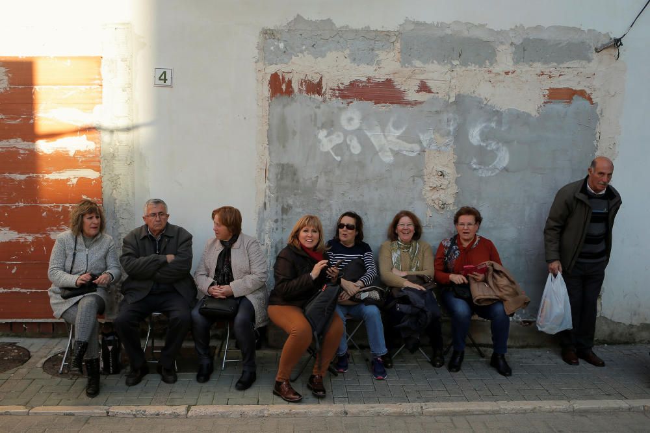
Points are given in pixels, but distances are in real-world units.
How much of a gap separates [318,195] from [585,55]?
3128 mm

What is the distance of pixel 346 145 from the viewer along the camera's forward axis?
210 inches

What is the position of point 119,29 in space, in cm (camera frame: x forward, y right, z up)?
(512, -205, 187)

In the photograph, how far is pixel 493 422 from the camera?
3.93 m

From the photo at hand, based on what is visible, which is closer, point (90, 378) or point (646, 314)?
point (90, 378)

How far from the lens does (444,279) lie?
499 centimetres

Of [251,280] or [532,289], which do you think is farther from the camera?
[532,289]

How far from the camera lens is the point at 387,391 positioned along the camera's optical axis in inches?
172

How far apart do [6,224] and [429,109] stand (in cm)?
452

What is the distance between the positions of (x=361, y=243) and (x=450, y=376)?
1512 mm

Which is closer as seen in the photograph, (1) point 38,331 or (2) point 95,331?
(2) point 95,331

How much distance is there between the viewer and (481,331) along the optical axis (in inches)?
213

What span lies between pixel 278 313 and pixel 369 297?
34.4 inches

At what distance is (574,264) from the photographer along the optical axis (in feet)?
16.6

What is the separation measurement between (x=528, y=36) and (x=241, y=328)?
409cm

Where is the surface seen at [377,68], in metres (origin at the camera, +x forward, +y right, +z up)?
(5.27, 0.54, 1.52)

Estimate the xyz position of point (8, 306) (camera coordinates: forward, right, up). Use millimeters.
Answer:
(5336, -3292, -941)

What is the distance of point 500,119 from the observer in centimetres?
536

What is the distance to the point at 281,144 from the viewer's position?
529 centimetres

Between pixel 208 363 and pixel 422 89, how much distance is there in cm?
340

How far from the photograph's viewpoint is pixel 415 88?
17.4ft
